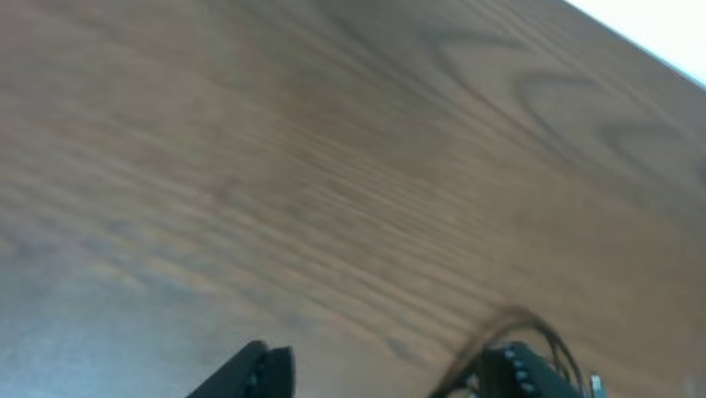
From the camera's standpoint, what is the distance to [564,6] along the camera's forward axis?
1.460 feet

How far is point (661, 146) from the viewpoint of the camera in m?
0.467

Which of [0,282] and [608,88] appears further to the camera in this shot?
[608,88]

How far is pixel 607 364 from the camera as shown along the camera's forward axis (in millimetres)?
419

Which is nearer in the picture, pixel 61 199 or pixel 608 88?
pixel 61 199

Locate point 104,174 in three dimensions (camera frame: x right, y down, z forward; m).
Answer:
(-0.153, -0.015, 0.314)

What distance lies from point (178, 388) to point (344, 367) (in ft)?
0.356

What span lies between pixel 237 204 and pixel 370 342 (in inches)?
5.36

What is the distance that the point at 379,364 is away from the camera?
0.355m

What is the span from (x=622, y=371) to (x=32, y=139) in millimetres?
489

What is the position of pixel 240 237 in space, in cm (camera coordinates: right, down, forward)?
(-7.4, 2.6, 33.5)

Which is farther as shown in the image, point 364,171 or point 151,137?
point 364,171

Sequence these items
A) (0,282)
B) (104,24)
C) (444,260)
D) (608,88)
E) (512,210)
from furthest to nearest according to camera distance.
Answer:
(608,88)
(512,210)
(444,260)
(104,24)
(0,282)

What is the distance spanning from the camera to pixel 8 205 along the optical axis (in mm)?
297

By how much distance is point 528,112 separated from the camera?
0.420 meters

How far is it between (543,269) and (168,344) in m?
0.295

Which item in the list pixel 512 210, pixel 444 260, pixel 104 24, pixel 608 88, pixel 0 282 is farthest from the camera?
pixel 608 88

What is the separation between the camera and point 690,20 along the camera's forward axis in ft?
1.374

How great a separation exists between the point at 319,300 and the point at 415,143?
14.0 cm

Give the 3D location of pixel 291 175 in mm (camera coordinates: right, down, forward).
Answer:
(-42, -17, 350)

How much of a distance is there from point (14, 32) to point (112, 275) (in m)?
0.158

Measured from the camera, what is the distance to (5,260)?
0.294m

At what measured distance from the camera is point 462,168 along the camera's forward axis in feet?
1.291
